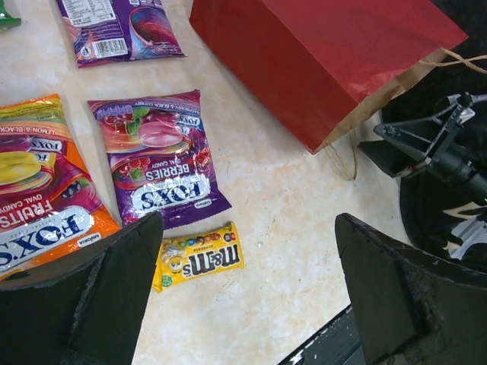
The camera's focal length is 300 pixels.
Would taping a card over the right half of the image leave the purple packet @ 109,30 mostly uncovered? yes
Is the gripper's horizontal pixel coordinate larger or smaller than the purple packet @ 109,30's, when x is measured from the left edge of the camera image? larger
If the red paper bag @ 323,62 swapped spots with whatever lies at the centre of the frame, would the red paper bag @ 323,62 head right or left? left
